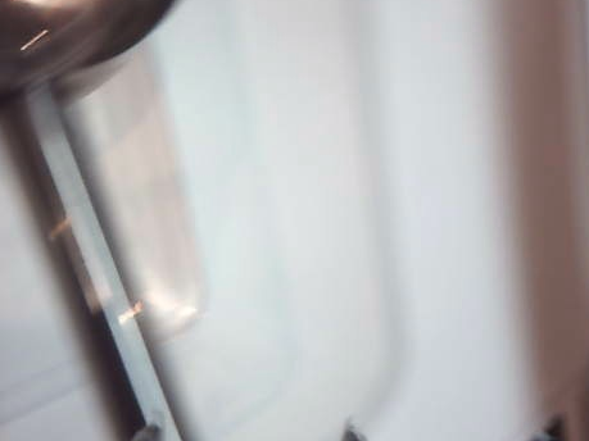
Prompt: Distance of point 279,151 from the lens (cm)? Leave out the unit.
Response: 24.7

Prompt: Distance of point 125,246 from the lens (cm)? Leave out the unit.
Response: 21.3

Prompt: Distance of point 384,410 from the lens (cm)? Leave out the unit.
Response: 30.1

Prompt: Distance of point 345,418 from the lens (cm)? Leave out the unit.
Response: 28.6

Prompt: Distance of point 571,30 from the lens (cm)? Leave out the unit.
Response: 36.0

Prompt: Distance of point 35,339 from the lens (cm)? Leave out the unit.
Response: 19.8

